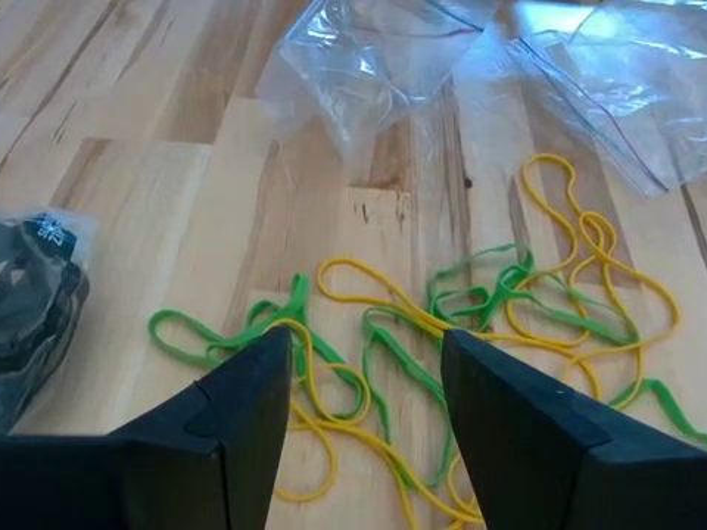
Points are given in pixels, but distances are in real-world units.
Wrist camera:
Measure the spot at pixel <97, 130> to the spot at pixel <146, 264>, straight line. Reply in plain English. The vector from the spot at pixel <97, 130> to the spot at pixel <146, 264> has a length of 123 mm.
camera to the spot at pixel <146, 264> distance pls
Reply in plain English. The camera sees the spot at pixel <146, 264> at a depth of 257 mm.
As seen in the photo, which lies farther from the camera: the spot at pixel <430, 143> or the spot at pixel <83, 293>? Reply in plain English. Depth comparison of the spot at pixel <430, 143> and the spot at pixel <83, 293>: the farther is the spot at pixel <430, 143>.
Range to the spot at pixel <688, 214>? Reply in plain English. Seen from the camera, the spot at pixel <688, 214> lies at a depth of 315 mm.
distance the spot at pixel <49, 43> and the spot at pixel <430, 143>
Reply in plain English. In the real scene, the spot at pixel <49, 43> and the spot at pixel <430, 143> are separated by 312 mm, point to point.
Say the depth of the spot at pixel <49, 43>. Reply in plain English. From the viewpoint of this photo, the spot at pixel <49, 43> is 364 mm away.
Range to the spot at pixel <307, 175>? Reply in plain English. The depth of the spot at pixel <307, 175> is 306 mm.
